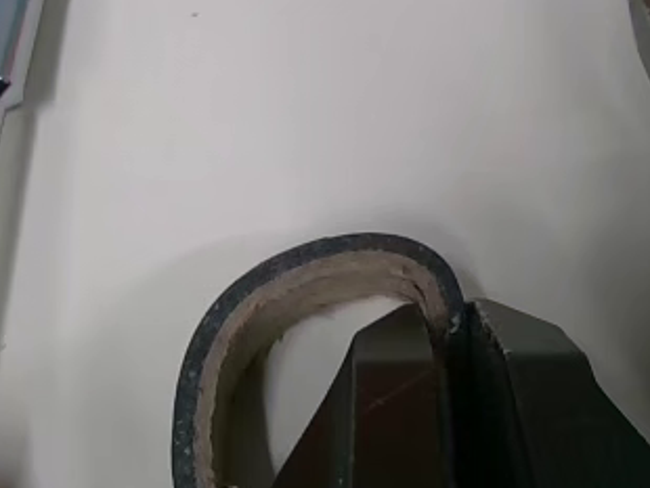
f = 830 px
lens-to-pixel column 365, row 290 distance: 107 millimetres
line length pixel column 30, row 457 to pixel column 204, row 445: 29 millimetres
depth separation pixel column 204, row 445 to pixel column 122, row 103: 37 millimetres
lens-to-pixel column 636, row 352 distance: 104 millimetres
estimated depth of pixel column 30, row 457: 109 millimetres
pixel column 1, row 344 distance from lens: 116 millimetres
